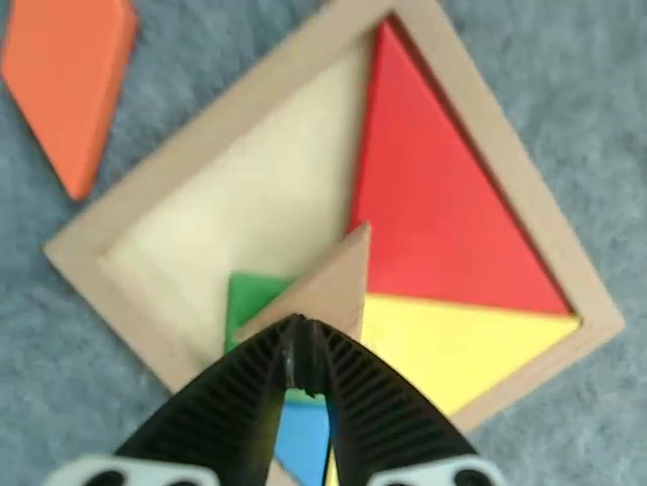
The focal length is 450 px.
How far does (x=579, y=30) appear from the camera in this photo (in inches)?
4.70

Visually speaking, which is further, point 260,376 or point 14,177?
point 14,177

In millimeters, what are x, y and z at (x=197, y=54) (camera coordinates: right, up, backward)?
(-36, 48, -117)

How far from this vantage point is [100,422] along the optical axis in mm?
144

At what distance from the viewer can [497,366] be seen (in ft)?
0.445

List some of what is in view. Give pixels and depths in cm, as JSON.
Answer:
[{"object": "tan triangle", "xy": [330, 289], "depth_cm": 12.3}]

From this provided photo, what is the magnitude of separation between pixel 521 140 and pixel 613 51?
0.032 metres

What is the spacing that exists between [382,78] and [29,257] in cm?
10.9

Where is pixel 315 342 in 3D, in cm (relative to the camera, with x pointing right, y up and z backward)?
(-0.5, -2.5, -11.3)

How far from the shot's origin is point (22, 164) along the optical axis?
0.123 metres

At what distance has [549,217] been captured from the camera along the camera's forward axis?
12.4cm

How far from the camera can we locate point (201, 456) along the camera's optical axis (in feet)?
0.256

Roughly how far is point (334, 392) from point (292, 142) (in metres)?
0.065

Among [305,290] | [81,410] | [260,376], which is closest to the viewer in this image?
[260,376]

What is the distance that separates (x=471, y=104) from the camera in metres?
0.115

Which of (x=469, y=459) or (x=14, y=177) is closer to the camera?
(x=469, y=459)

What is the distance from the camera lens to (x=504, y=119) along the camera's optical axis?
4.59 inches

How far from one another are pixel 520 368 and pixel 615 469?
0.063 meters
